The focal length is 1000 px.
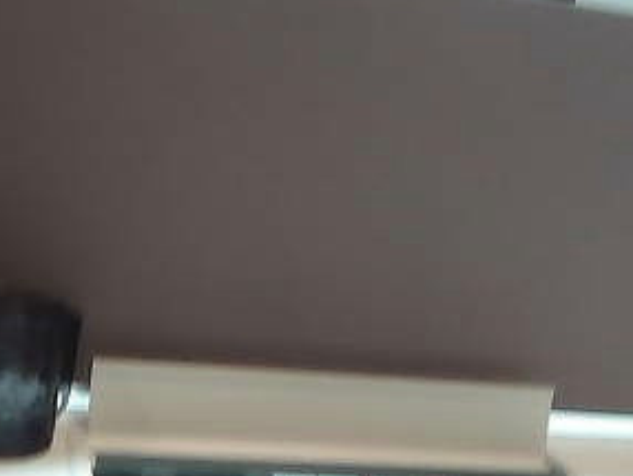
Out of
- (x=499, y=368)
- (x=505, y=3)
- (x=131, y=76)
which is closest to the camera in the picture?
(x=131, y=76)

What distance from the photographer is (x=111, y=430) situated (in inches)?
28.15

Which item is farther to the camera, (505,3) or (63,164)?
(505,3)

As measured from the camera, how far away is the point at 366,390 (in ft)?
2.52

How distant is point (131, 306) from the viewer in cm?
73.6

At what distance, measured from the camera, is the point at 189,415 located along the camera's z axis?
73.0cm

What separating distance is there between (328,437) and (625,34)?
373 mm

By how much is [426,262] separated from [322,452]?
0.553 feet

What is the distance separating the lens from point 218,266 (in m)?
0.75

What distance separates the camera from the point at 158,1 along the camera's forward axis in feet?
2.27

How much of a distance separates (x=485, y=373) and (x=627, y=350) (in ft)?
0.41

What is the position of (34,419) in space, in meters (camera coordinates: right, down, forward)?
(-0.191, 0.122, 0.660)

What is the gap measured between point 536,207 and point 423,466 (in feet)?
0.72

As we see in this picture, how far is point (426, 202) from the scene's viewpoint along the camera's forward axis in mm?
779

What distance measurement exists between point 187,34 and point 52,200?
0.15 m

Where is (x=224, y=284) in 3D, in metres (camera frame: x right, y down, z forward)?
(-0.069, 0.035, 0.751)

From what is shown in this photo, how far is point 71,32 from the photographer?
680 mm

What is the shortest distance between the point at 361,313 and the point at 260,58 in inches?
8.28

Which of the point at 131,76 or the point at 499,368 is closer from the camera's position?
the point at 131,76

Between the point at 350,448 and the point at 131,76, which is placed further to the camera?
the point at 350,448

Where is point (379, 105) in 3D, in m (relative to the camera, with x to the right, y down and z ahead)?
(0.045, -0.096, 0.751)

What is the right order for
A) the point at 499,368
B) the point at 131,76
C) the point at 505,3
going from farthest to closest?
the point at 499,368 → the point at 505,3 → the point at 131,76

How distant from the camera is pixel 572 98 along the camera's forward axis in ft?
2.59
